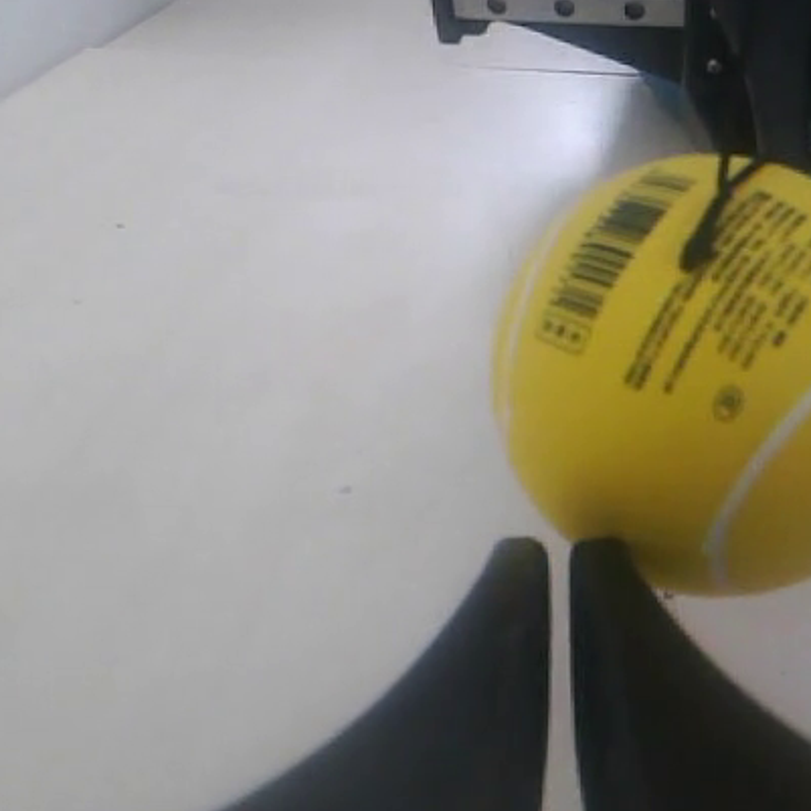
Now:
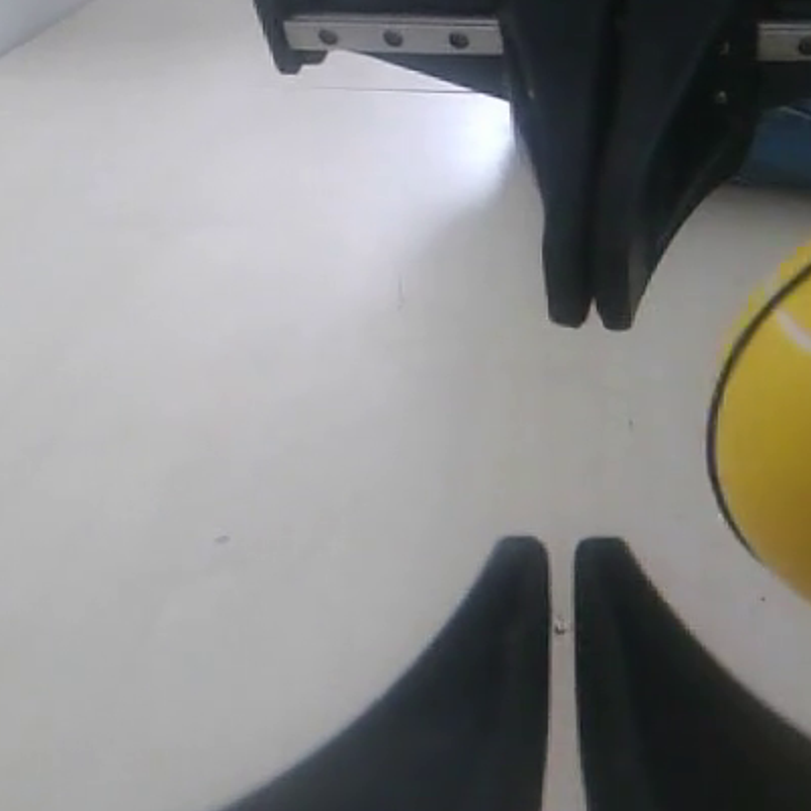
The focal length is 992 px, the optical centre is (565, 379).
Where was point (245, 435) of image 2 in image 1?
[364, 394]
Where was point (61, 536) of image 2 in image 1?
[195, 478]
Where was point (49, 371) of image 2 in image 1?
[181, 324]
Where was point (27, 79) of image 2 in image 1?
[156, 50]
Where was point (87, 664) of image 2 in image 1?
[220, 596]
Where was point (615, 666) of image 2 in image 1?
on the gripper
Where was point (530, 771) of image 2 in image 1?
on the gripper
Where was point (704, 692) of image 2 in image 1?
on the gripper
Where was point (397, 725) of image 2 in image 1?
on the gripper
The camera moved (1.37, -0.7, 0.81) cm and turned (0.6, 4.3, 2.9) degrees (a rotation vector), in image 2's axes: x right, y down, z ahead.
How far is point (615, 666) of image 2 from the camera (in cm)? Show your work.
In image 1: it moves with the camera, so can't triangulate
Estimated depth ≈ 8.1 cm
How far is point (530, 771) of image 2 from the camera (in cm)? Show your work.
In image 1: it moves with the camera, so can't triangulate
Estimated depth ≈ 6.4 cm
